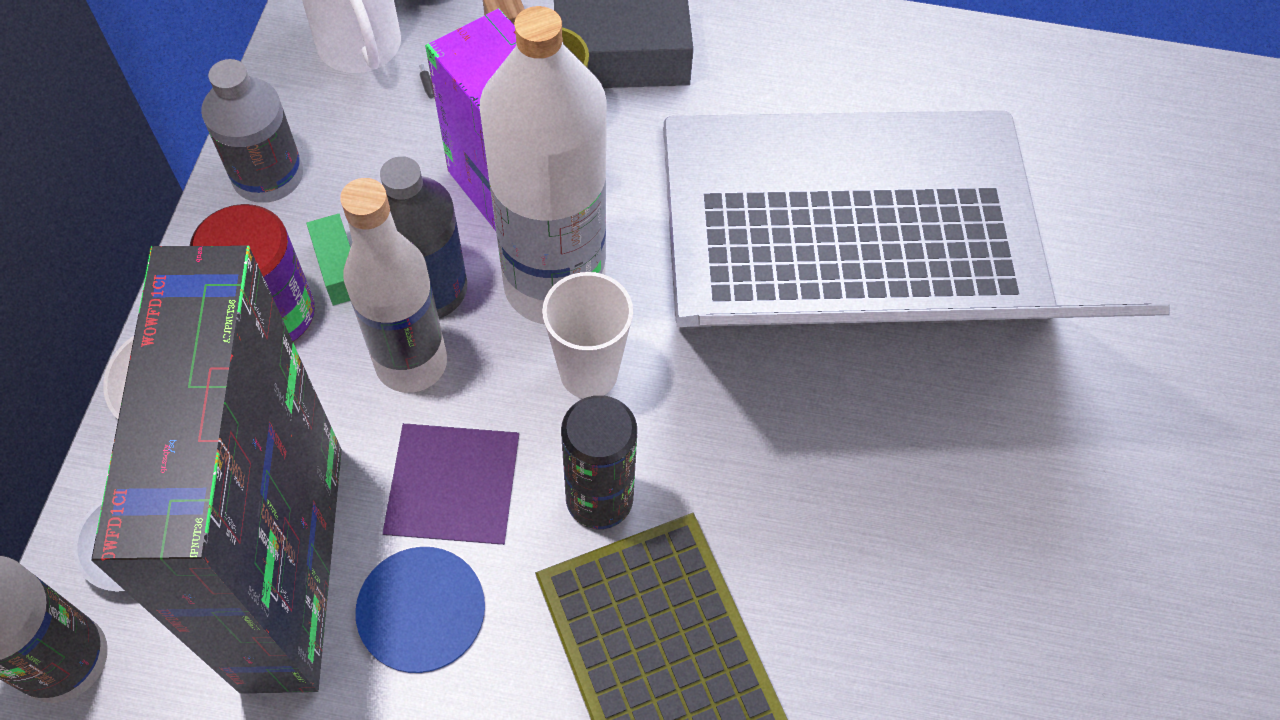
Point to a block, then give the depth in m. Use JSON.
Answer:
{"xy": [331, 254], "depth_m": 1.029}

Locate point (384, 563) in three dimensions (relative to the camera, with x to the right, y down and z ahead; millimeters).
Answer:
(-193, 154, 934)

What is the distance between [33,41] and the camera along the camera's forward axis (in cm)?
138.5

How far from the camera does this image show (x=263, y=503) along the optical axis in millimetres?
748

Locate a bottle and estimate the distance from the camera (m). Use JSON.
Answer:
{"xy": [251, 134], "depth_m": 1.011}

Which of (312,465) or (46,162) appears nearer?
(312,465)

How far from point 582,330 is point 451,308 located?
0.391 feet

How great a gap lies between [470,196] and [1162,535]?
63.9cm

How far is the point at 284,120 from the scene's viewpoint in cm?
104.1

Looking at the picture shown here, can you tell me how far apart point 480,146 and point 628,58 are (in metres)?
0.21

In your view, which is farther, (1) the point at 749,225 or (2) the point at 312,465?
(1) the point at 749,225

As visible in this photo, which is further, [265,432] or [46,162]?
[46,162]

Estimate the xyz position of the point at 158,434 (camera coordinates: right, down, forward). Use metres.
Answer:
(-0.259, 0.040, 0.663)

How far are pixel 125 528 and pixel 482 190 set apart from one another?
0.49 meters

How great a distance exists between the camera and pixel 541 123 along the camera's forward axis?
2.697 feet

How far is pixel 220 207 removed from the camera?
1.09 meters

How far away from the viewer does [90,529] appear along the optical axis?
92.9 centimetres

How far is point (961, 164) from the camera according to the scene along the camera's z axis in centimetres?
111.7

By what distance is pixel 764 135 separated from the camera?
112.6 cm
